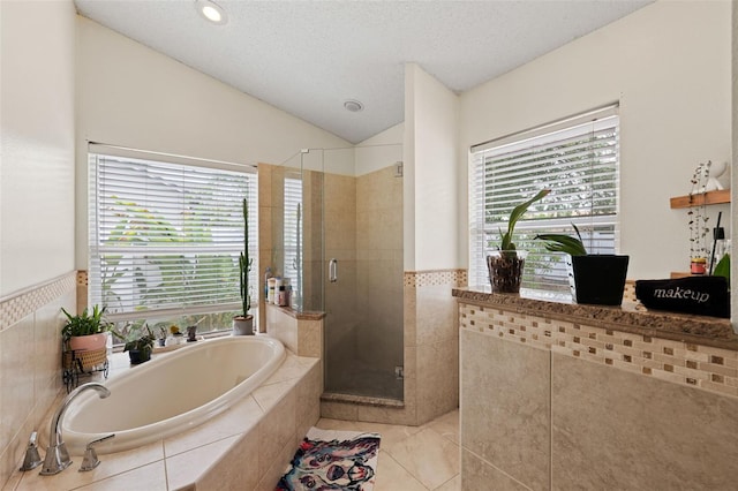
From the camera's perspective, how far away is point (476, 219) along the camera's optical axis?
239 cm

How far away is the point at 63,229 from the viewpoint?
71.0 inches

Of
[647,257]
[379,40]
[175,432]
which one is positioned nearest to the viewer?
[175,432]

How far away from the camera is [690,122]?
1413 millimetres

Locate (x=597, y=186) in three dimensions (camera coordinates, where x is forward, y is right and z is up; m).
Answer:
(1.76, 1.31, 0.34)

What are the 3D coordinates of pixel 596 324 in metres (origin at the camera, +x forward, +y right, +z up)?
(0.62, 0.46, -0.16)

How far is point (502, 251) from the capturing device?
852 mm

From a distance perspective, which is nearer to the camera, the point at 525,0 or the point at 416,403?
the point at 525,0

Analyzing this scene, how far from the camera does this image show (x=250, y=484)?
52.5 inches

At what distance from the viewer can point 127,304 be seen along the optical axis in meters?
2.28

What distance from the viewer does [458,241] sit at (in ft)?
8.06

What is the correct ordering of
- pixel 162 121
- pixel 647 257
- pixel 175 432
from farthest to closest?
1. pixel 162 121
2. pixel 647 257
3. pixel 175 432

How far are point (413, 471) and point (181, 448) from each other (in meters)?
1.18

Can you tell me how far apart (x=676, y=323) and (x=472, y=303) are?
0.41 metres

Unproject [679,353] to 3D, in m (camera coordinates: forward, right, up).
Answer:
(0.52, 0.53, -0.18)

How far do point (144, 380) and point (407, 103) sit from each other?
244 cm

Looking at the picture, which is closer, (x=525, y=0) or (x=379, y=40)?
(x=525, y=0)

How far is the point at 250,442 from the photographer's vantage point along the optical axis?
1.34 metres

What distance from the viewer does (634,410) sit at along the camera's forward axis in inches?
22.1

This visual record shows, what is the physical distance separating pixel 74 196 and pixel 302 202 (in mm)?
1485

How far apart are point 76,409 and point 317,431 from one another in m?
1.27

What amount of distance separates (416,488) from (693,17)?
2602mm
